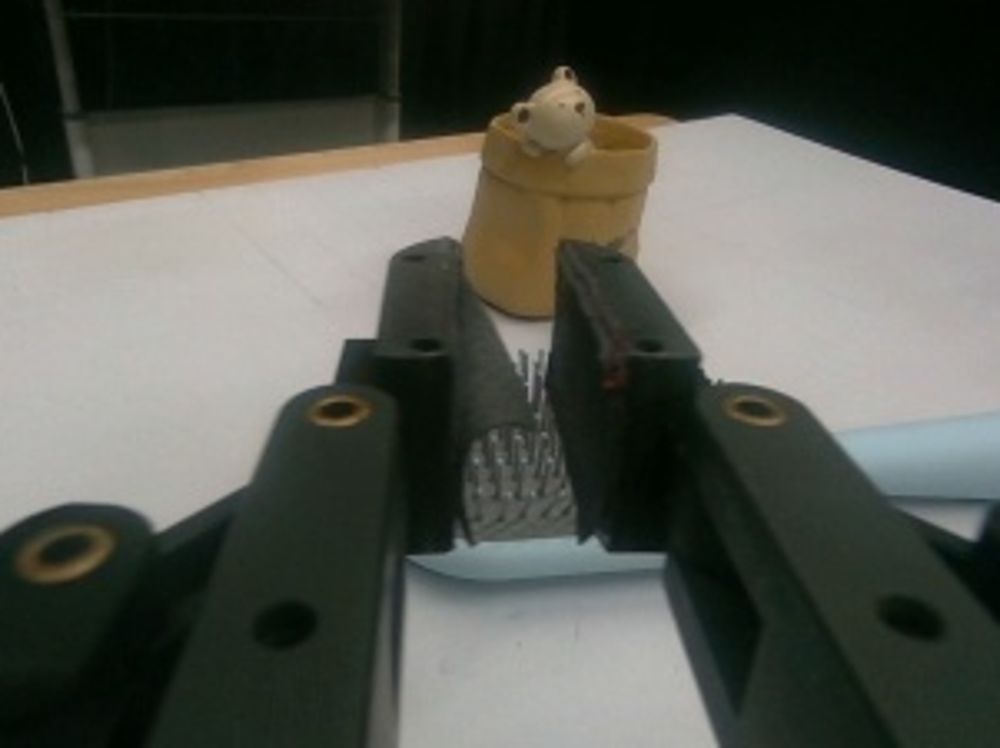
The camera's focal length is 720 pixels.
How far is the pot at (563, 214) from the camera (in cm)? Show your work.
Actual span: about 9.8 cm
Edge pixels: (533, 317), (584, 89)
Span in the image = sqrt((584 - 533)^2 + (317 - 89)^2) = 234 px
Depth = focal length * actual span / span in the image = 720 * 9.8 / 234 = 30.2 cm
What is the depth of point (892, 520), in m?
0.062
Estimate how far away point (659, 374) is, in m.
0.084
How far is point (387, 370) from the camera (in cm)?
8.5
